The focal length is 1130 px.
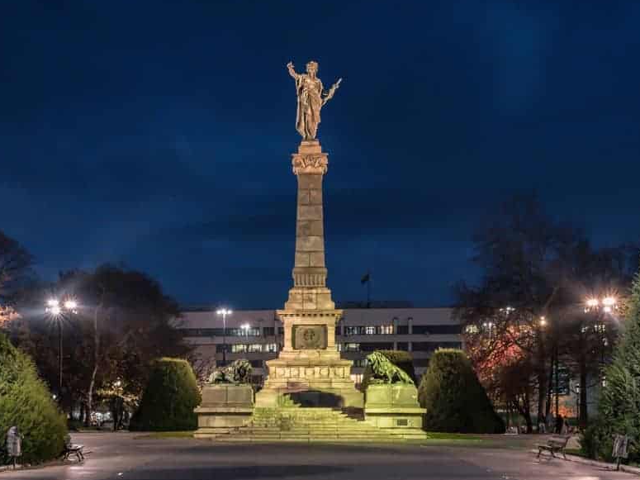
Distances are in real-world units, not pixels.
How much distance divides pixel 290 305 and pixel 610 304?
14.6 m

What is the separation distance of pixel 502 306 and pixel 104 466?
36.4m

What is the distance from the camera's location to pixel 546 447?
110 feet

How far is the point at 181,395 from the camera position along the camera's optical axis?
5781 cm

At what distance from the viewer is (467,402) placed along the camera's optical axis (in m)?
55.0

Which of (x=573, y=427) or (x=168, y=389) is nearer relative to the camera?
(x=168, y=389)

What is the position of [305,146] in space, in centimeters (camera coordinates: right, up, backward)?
(-69, 456, -5525)

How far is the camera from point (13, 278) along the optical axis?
65.5 metres

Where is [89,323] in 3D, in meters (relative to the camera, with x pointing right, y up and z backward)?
(-15.08, -5.46, -73.45)

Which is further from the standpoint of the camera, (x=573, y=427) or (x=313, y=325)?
(x=573, y=427)

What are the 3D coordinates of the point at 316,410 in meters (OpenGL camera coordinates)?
(-0.14, -7.18, -47.60)

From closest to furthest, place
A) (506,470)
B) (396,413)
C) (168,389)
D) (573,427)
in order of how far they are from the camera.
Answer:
(506,470), (396,413), (168,389), (573,427)

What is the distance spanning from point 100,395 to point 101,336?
4303mm

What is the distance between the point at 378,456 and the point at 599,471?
24.0ft

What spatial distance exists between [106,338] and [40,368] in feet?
16.9

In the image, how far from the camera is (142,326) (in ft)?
252

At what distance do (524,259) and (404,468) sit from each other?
35350 millimetres

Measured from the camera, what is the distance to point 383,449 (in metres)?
36.7

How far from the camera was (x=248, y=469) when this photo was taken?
2674cm

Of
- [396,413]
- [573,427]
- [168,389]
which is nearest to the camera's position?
[396,413]

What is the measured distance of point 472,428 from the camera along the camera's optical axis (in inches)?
2169

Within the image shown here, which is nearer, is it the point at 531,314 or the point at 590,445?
the point at 590,445

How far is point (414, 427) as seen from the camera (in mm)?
47372
